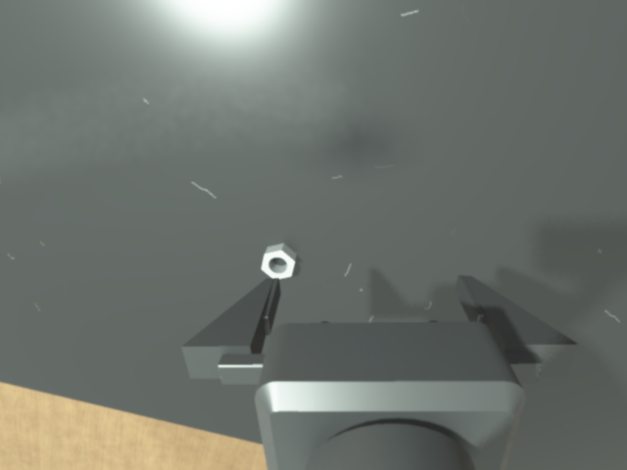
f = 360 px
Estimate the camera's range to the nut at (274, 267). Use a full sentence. From the lens, the nut at (274, 267) is about 0.318 meters away.
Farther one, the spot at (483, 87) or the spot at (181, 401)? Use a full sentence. Of the spot at (483, 87) and the spot at (181, 401), the more remote from the camera is the spot at (181, 401).
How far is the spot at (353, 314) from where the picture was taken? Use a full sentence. The spot at (353, 314) sits 0.341 meters from the camera.
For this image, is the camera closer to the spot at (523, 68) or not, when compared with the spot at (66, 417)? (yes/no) Yes.
